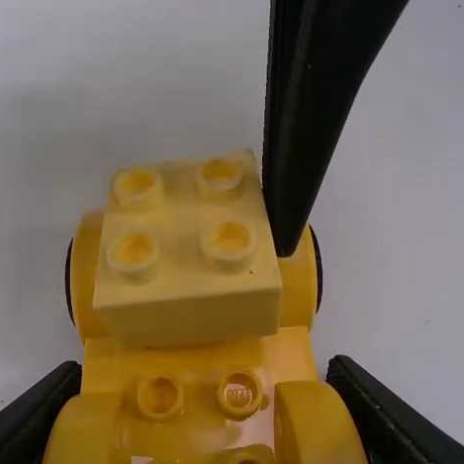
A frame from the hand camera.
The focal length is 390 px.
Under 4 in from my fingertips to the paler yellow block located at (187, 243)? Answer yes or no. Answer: Yes.
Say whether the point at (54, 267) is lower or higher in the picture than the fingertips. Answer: Higher.
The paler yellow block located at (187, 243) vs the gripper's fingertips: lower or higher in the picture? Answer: Higher.
